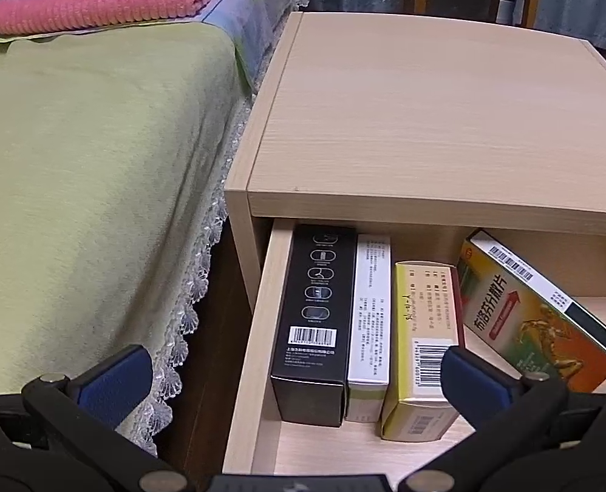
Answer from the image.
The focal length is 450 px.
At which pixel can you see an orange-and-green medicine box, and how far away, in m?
(540,316), 0.25 meters
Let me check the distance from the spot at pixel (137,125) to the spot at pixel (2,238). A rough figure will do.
0.17 meters.
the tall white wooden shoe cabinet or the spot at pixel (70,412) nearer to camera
No tall white wooden shoe cabinet in view, so I can't say.
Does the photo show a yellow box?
Yes.
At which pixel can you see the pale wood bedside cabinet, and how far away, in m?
(449,110), 0.31 meters
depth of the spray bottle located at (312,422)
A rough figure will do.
I can't answer that: there isn't a spray bottle in the photo.
